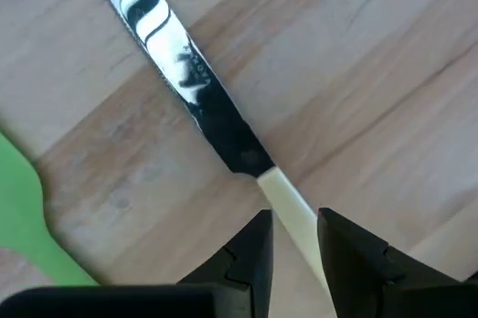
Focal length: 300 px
Report the horizontal and vertical correction that brings the gripper in line with the green utensil.
(1) right 105 mm, down 1 mm
(2) left 105 mm, down 1 mm

2

What's the z-distance of the green utensil from the camera?
(1) 215 mm
(2) 54 mm
(3) 108 mm
(4) 27 mm

3

